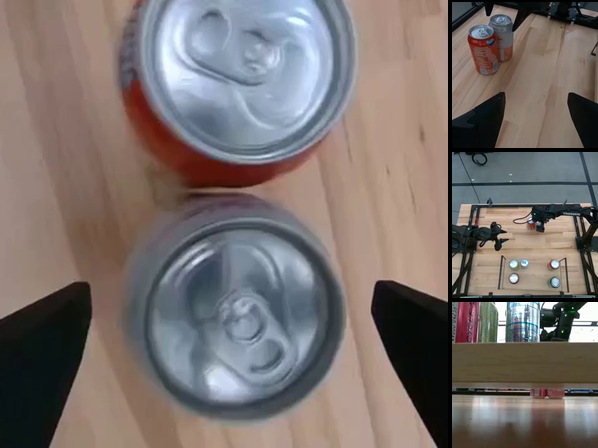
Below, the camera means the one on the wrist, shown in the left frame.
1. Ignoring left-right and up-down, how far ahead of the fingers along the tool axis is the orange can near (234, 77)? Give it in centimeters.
0.9 cm
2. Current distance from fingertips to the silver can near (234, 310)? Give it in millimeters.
8 mm
